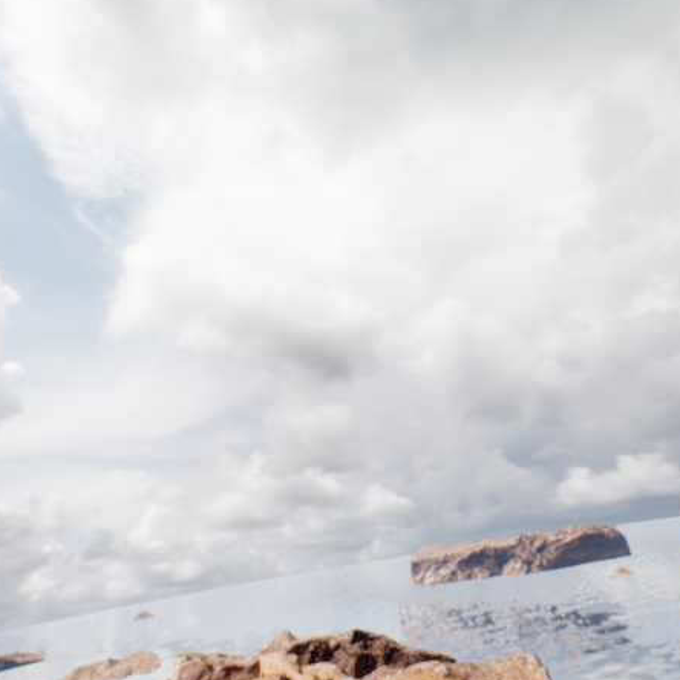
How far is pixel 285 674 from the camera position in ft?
256

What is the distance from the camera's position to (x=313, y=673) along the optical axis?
76547 mm

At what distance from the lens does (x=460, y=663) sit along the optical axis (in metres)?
69.9

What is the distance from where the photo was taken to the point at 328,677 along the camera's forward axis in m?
77.3
